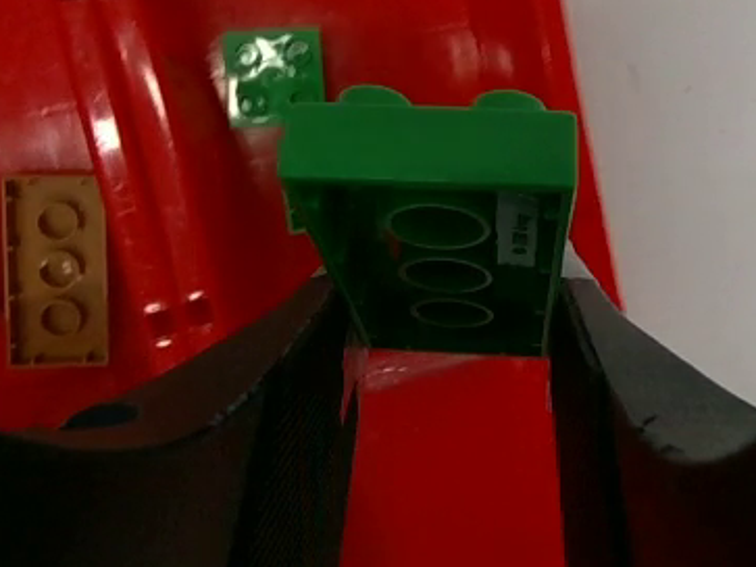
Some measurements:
Question: If the small green lego at pixel (271, 71) should be pushed toward the green studded lego at pixel (432, 207), do the fingers go on its left or right side in the camera image?
a) left b) right
Answer: a)

Question: Going from the bottom of the image toward the top, which do you get to later: the small green lego at pixel (271, 71) or the green studded lego at pixel (432, 207)?
a) the green studded lego b) the small green lego
Answer: b)

Question: Starting at the green studded lego at pixel (432, 207) in the picture, which direction, left or right, leads horizontally to the small green lego at pixel (271, 71)?
a) left b) right
Answer: a)

Question: If a gradient fades the image to black at its top edge, which of the green studded lego at pixel (432, 207) or the small green lego at pixel (271, 71) would be dimmed more?
a) the small green lego b) the green studded lego
Answer: a)

